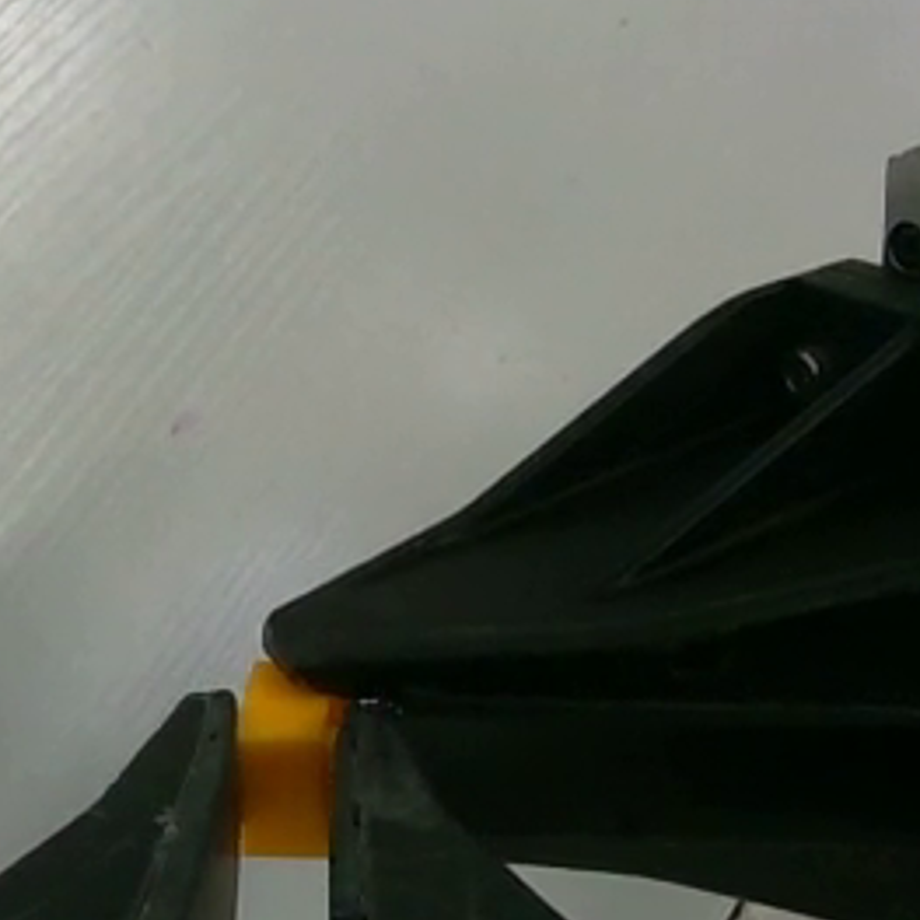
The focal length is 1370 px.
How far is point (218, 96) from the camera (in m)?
0.353
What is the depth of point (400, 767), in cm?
12.0
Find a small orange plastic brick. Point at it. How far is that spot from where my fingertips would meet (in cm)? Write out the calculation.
Where the fingertips would meet: pixel (284, 729), depth ≈ 14.9 cm
Small orange plastic brick: pixel (285, 725), depth ≈ 14.4 cm
Ahead = object depth - fingertip depth = 14.4 - 14.9 = -0.5 cm
Right of the fingertips ≈ 0.0 cm
Down from the fingertips ≈ -0.1 cm
Distance = √(ahead² + right² + down²) = √((-0.5)² + 0.0² + (-0.1)²) = 0.5 cm
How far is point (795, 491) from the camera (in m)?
0.146
